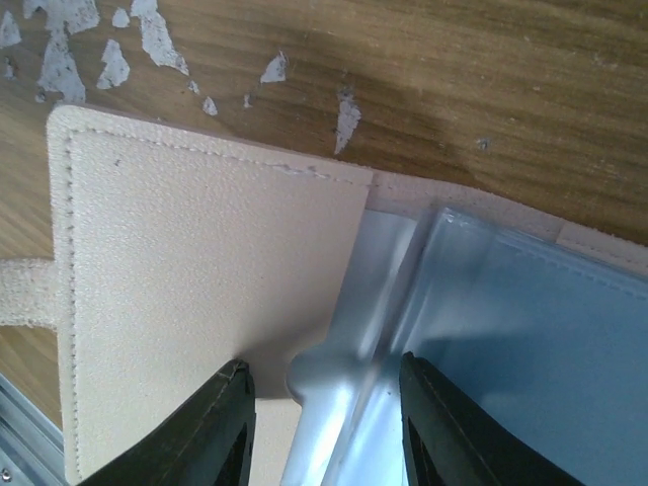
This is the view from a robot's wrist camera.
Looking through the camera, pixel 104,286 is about 3.3 inches away.
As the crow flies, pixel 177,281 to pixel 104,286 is 0.6 inches.
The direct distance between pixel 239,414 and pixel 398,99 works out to 3.0 inches.
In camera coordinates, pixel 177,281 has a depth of 3.3 inches.
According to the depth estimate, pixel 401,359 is 3.9 inches from the camera.
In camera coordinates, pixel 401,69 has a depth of 3.5 inches.
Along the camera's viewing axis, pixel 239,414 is 3.2 inches out.
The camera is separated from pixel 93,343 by 3.5 inches.
